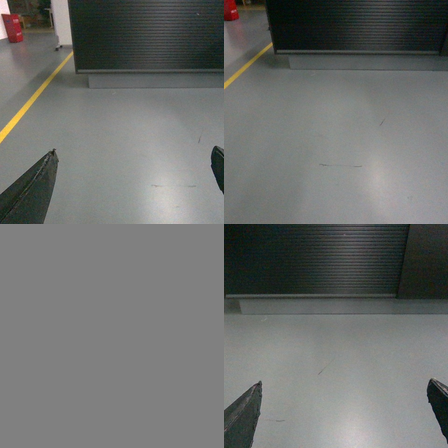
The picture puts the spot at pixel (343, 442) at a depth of 0.7 m.
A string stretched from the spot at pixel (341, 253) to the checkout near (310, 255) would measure 0.2 m.
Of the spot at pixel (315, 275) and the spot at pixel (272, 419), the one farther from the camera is the spot at pixel (315, 275).
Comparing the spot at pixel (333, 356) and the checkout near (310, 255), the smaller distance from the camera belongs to the spot at pixel (333, 356).
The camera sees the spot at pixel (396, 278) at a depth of 1.5 m.
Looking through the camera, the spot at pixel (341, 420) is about 0.8 m away.
